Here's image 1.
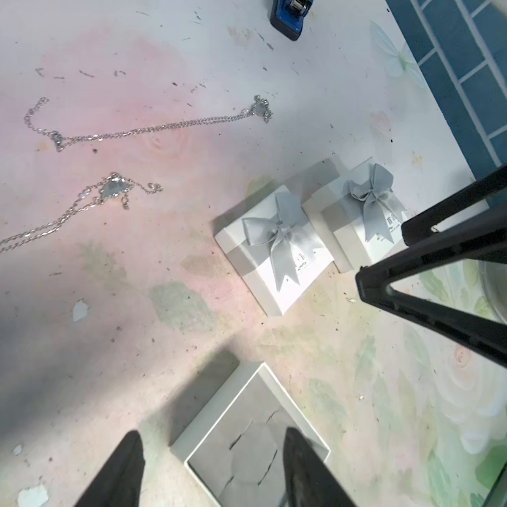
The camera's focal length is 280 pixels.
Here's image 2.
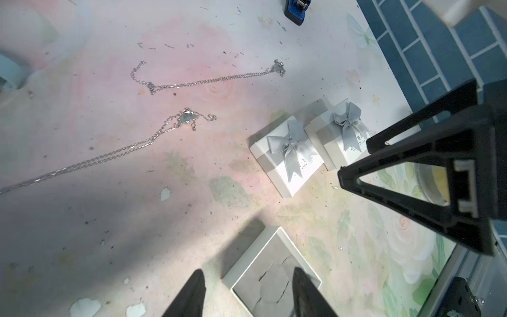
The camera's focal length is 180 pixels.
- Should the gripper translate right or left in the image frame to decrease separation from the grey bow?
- right
